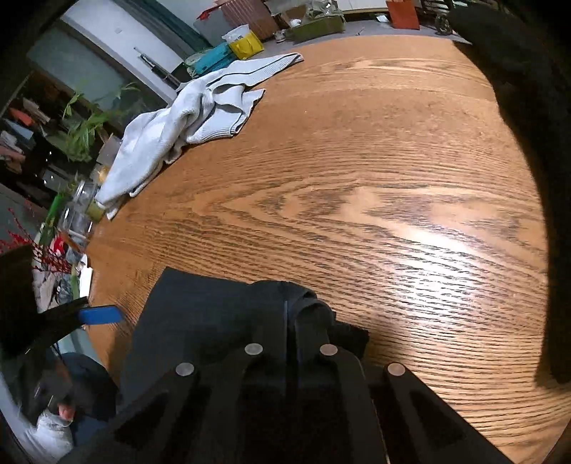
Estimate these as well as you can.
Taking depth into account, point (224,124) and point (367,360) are 0.31 metres apart.
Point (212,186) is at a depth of 0.24 metres.
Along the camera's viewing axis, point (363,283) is 0.14 metres out.
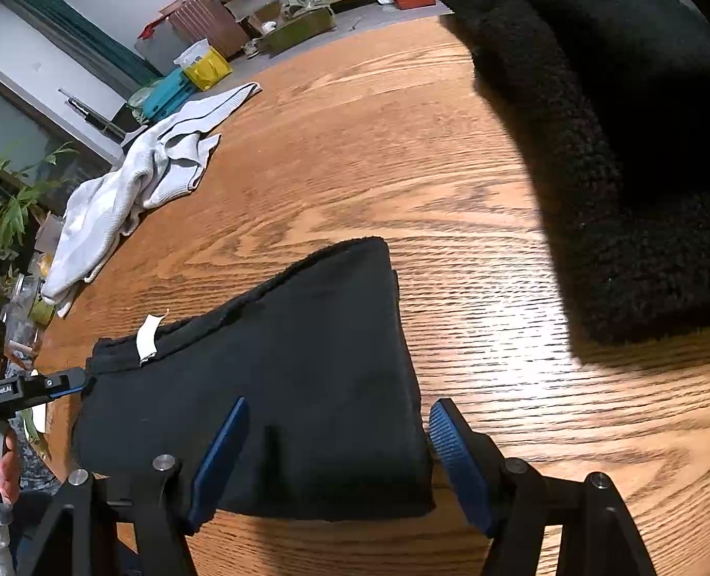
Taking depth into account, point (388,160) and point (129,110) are 2.83 metres apart.
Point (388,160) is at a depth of 0.24 metres.
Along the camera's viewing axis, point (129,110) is 1.85 metres out.
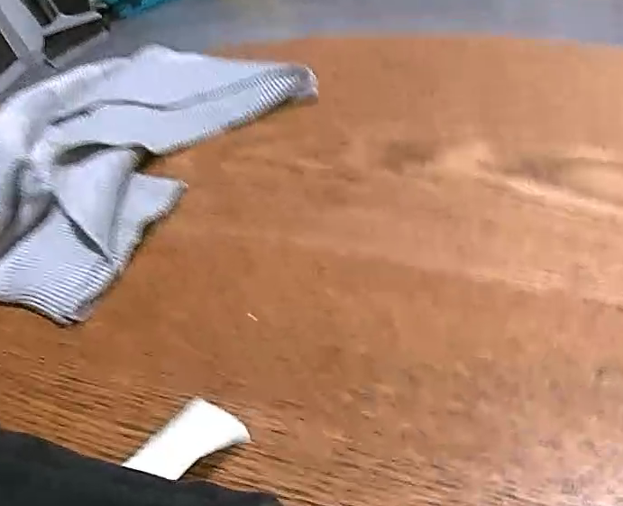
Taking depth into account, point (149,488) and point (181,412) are 0.03 metres apart.
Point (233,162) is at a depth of 0.30 metres.
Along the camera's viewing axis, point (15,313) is 0.26 metres out.
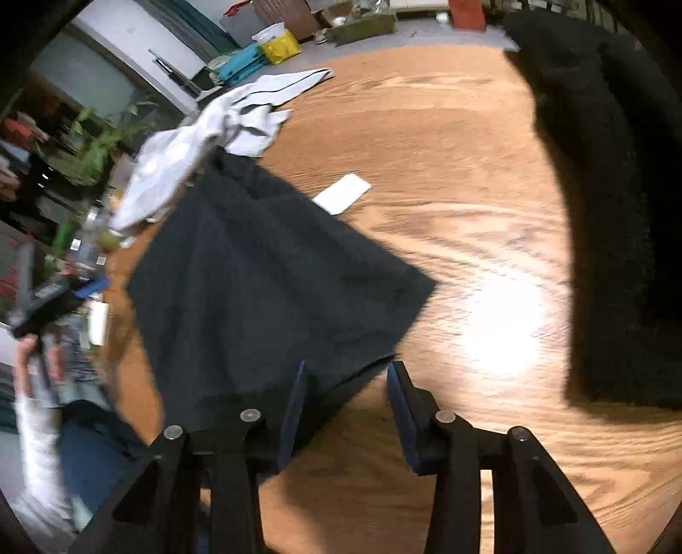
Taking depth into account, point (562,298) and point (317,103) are 0.37 metres apart.
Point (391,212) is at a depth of 0.20 metres.
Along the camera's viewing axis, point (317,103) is 0.30 metres out.
